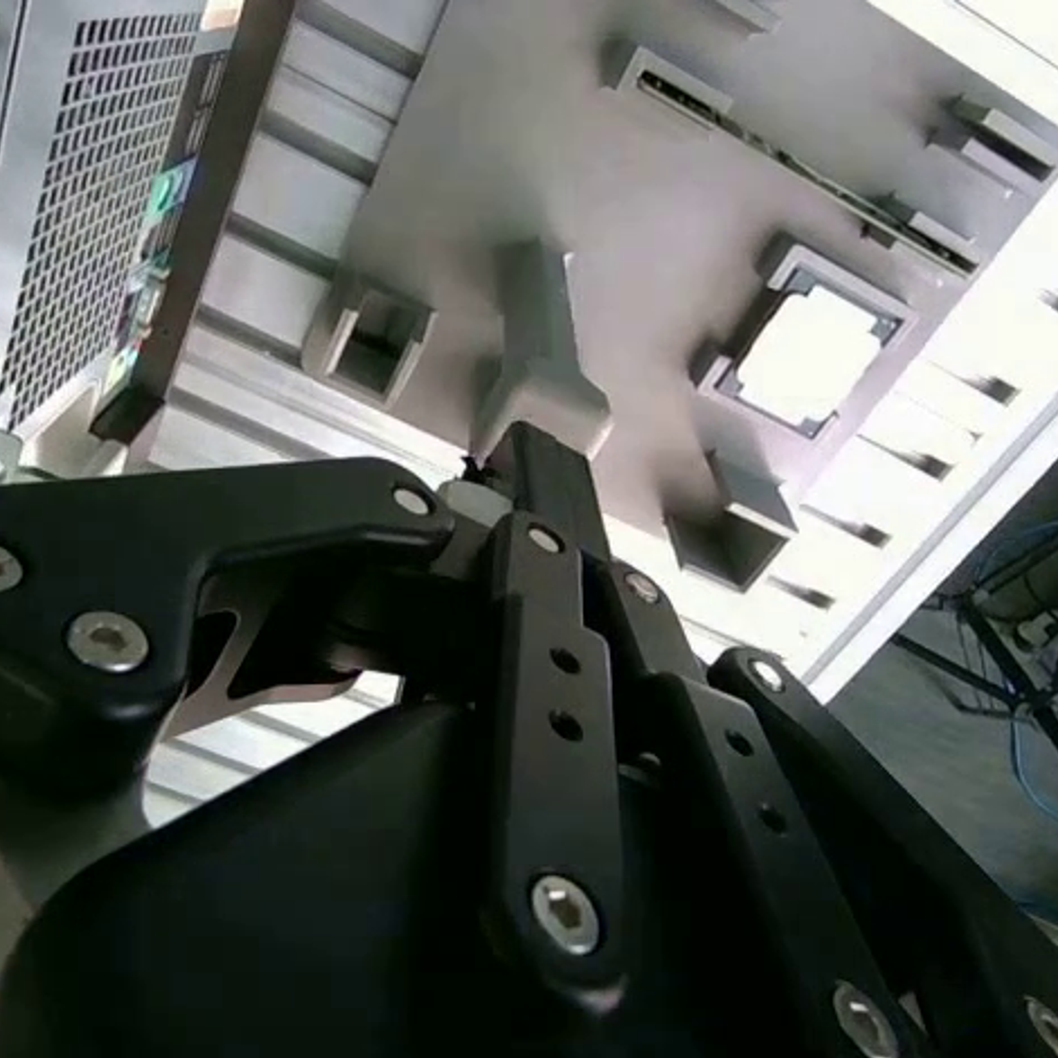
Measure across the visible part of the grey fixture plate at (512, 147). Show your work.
True size ≈ 21.6 cm
Opposite edges: (408, 108), (924, 342)
Size in pixels = √((924 − 408)² + (342 − 108)²) = 567 px
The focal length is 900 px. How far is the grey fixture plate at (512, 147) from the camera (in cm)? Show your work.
Distance from the camera = focal length × true size ÷ size in pixels = 900 × 21.6 ÷ 567 = 34.3 cm
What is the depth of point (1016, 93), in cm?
30.4
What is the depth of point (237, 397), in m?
0.38
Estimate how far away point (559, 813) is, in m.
0.07
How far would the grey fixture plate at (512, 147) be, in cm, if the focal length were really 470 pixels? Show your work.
Distance from the camera = focal length × true size ÷ size in pixels = 470 × 21.6 ÷ 567 = 17.9 cm
